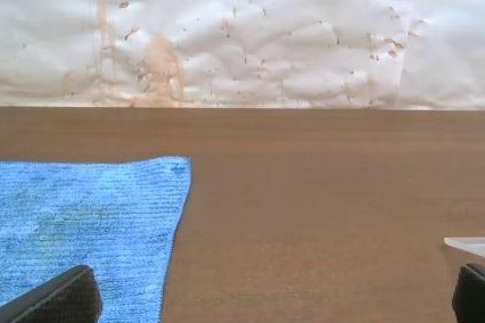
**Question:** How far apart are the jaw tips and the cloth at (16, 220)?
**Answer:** Approximately 35.8 cm

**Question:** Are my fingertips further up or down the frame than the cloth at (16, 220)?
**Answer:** Down

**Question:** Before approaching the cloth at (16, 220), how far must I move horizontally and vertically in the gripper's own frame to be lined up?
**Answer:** 25.8 cm left, 14.4 cm down

